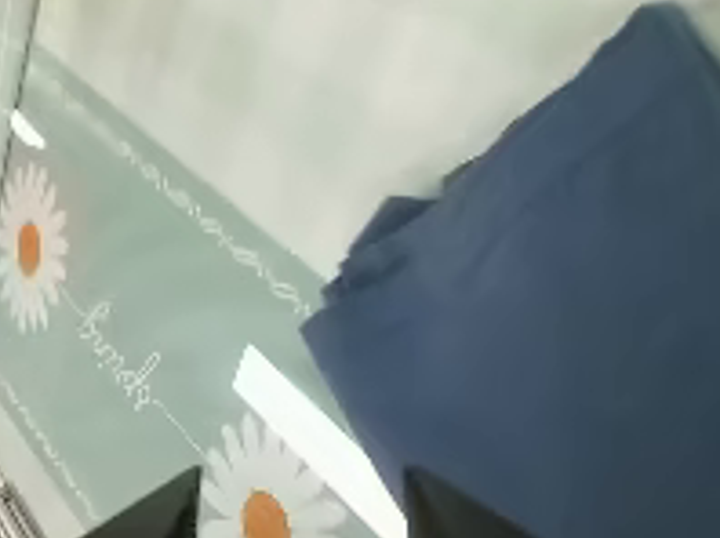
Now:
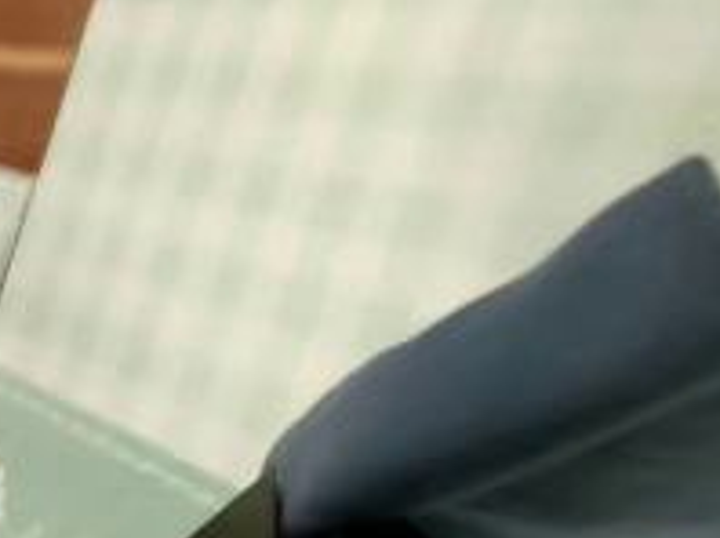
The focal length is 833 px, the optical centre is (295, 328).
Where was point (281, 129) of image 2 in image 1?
out of view
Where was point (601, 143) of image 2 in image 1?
out of view
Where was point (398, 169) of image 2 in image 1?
out of view
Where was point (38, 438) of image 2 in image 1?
[98, 180]
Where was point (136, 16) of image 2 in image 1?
out of view
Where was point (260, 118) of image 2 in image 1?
out of view
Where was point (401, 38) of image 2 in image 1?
out of view
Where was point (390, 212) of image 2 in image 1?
out of view
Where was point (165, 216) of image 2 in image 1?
out of view
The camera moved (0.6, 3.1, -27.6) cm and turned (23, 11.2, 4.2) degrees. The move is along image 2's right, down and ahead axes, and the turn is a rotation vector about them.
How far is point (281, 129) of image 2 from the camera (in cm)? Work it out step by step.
Same point in image 1: out of view, so can't triangulate
Depth by eye ≈ 66.2 cm
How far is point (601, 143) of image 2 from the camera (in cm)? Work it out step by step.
Same point in image 1: out of view, so can't triangulate
Depth by eye ≈ 49.4 cm
